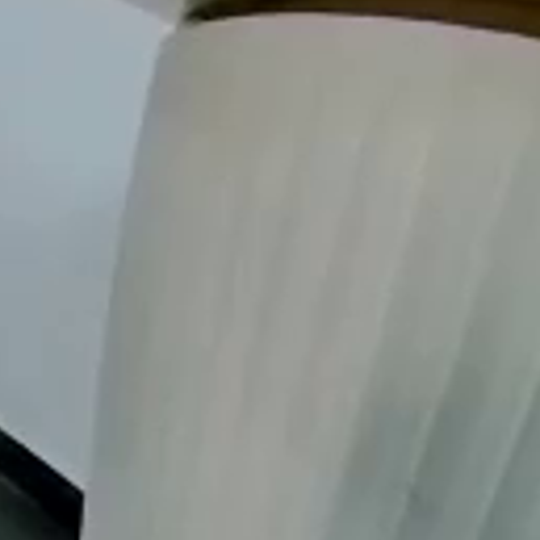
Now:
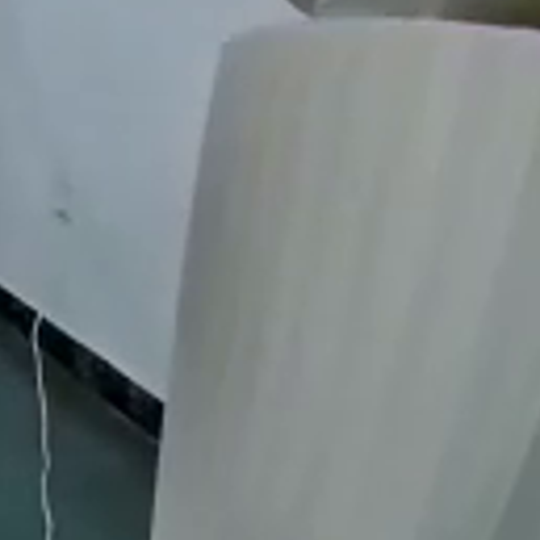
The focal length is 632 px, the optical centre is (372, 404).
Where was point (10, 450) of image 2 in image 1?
out of view
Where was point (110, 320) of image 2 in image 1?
out of view
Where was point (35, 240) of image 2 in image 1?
out of view
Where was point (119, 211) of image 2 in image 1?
out of view
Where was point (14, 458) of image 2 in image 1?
out of view
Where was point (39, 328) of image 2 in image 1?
out of view
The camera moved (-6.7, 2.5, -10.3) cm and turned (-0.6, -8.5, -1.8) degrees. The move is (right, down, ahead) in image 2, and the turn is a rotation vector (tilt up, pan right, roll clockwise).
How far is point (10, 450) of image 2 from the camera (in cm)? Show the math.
In image 1: out of view, so can't triangulate
Depth ≈ 114.4 cm
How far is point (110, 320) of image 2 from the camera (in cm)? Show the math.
In image 1: out of view, so can't triangulate
Depth ≈ 134.9 cm
